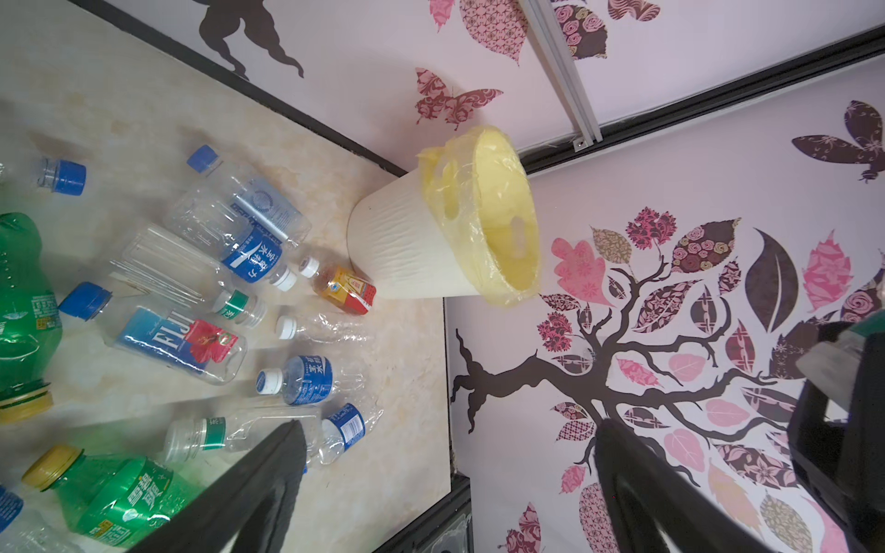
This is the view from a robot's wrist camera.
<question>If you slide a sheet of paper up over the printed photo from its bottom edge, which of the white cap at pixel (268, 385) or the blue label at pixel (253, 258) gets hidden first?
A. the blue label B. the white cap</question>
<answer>B. the white cap</answer>
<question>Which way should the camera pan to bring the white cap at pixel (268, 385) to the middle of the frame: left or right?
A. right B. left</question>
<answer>B. left</answer>
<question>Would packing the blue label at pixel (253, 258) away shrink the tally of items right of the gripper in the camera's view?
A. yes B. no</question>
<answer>B. no</answer>
